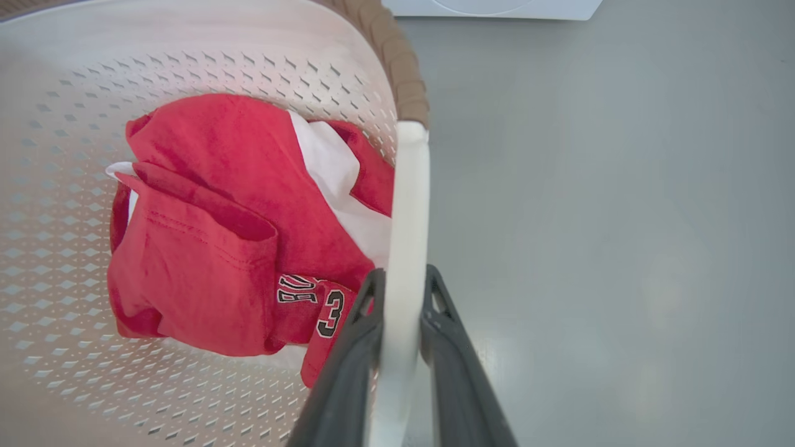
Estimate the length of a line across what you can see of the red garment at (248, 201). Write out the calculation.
Physical size ≈ 15.7 cm
Opposite edges: (208, 349), (274, 107)
Size in the image = √((274 - 208)² + (349 - 107)²) = 251 px
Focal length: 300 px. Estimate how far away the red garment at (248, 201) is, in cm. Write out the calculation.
Distance = focal length · physical size / size in the image = 300 · 15.7 / 251 = 18.8 cm
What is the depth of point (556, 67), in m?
0.218
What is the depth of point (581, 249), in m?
0.217
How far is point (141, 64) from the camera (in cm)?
17.1
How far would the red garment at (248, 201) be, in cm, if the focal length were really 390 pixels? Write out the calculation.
Distance = focal length · physical size / size in the image = 390 · 15.7 / 251 = 24.4 cm
